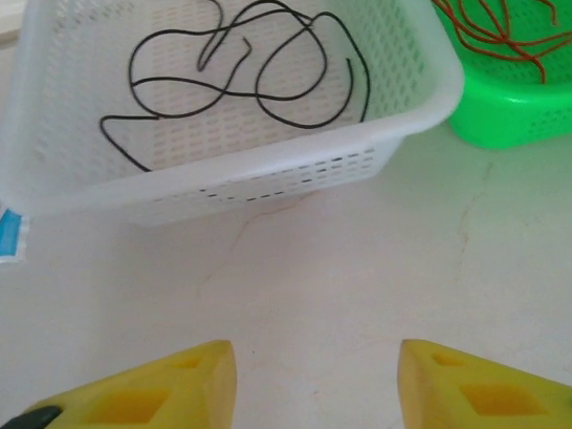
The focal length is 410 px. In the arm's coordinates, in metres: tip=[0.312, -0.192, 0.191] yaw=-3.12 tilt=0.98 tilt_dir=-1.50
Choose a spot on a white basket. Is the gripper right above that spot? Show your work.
White basket: pixel (414, 114)
Where the gripper would land: (340, 415)
Offset right in the image ≈ 0.047 m
Offset up in the image ≈ 0.130 m
Image right, in the arm's axes = (cos(yaw), sin(yaw)) = (cos(-3.12), sin(-3.12)) = (-1.000, -0.022)
Image up, in the arm's axes = (-sin(yaw), cos(yaw)) = (0.022, -1.000)
Move = offset right * image right + offset up * image up = 0.047 * (-1.000, -0.022) + 0.130 * (0.022, -1.000) = (-0.044, -0.131) m
Target = tip + move = (0.312, -0.192) + (-0.044, -0.131) = (0.268, -0.323) m
Distance to move = sqrt((-0.044)^2 + (-0.131)^2) = 0.138 m
Lined up (within 0.02 m)? 0.138 >= 0.02, so no
